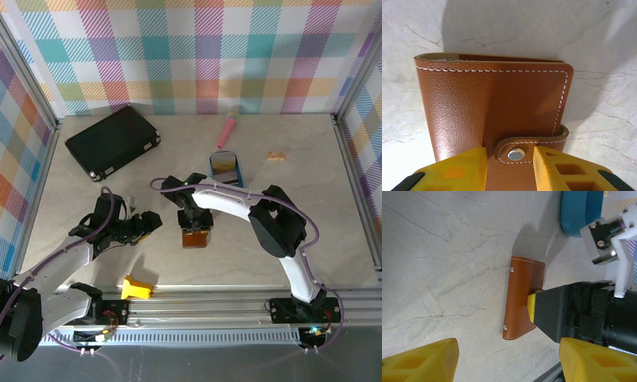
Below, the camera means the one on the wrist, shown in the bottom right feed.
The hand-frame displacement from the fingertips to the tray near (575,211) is 4.3 inches right, 2.8 inches up and 8.3 inches forward.
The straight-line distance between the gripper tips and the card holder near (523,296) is 4.6 inches.
